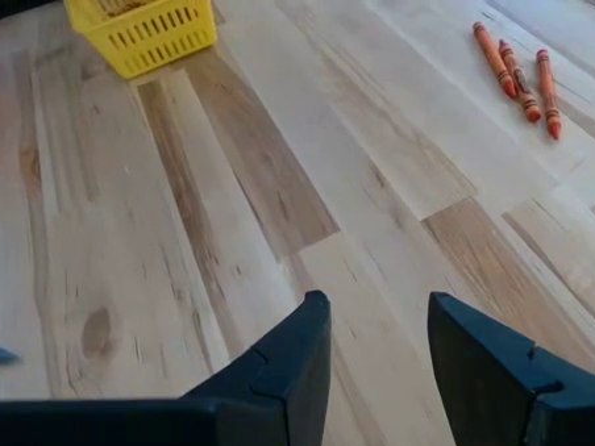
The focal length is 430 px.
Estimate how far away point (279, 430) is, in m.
0.053
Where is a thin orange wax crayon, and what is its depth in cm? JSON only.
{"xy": [543, 59], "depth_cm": 31.9}
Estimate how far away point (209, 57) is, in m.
0.384
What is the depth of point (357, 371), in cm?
21.6
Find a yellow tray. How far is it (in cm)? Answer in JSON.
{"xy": [142, 32], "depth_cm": 34.7}
